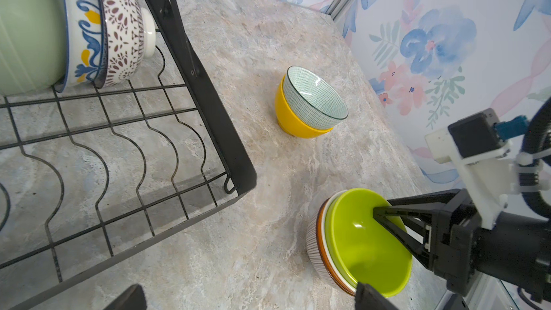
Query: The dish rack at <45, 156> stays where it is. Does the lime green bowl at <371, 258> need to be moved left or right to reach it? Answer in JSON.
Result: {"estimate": "left"}
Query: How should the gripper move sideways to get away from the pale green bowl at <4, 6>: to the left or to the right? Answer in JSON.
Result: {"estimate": "right"}
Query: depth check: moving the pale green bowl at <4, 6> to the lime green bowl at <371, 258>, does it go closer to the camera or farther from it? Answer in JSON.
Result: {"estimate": "farther"}
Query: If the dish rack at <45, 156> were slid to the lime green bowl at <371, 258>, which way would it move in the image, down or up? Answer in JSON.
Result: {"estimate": "down"}
